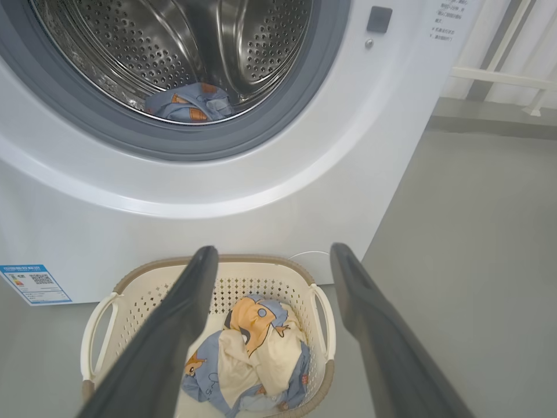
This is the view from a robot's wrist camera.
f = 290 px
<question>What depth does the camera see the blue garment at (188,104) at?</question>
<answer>It's roughly 40.4 cm from the lens.</answer>
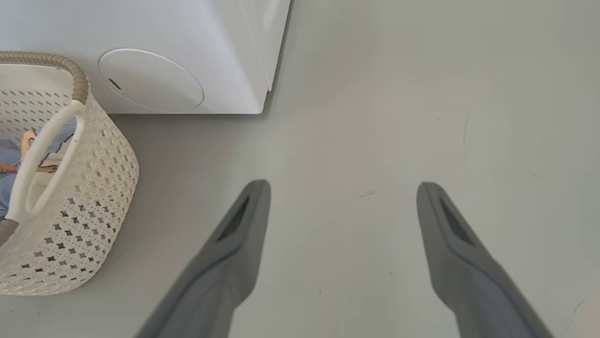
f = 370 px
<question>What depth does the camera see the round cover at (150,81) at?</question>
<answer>It's roughly 38.6 cm from the lens.</answer>
